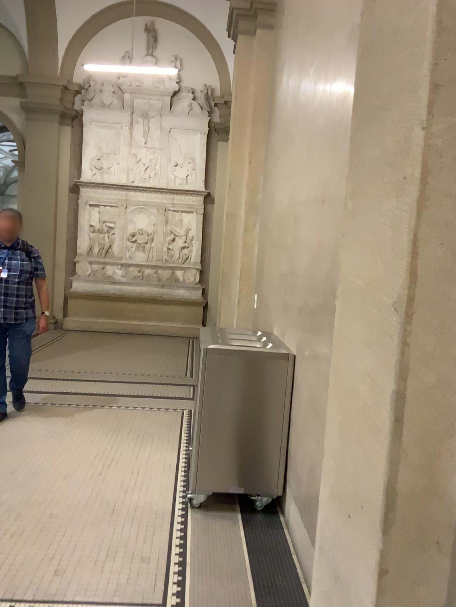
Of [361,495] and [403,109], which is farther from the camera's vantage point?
[361,495]

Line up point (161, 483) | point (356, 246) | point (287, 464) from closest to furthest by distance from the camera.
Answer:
point (356, 246), point (287, 464), point (161, 483)

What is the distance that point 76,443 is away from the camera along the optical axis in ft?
13.0

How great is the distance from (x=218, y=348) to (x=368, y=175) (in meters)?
1.81

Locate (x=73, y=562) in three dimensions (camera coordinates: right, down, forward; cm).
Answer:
(-76, 127, 246)

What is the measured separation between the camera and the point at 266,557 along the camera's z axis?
8.62ft

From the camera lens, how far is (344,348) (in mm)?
1506

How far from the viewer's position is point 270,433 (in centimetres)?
308

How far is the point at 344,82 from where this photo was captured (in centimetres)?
254

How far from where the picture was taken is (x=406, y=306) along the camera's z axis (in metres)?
1.12

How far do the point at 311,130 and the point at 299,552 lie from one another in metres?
2.26

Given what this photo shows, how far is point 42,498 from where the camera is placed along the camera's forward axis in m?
3.08

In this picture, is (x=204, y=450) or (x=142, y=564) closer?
(x=142, y=564)

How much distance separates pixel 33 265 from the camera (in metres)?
4.50

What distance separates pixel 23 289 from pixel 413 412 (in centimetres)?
395

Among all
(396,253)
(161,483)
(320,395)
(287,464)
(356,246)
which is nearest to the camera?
(396,253)

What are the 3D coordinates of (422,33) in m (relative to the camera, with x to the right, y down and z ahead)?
(0.43, -0.59, 1.11)

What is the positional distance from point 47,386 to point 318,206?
333cm

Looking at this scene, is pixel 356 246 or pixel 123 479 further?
pixel 123 479

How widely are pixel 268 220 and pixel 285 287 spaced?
0.96 metres

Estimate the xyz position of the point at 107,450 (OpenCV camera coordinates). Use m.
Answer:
(-0.94, 1.14, 3.87)

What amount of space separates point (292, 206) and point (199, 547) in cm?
225

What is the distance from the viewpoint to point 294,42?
3613mm
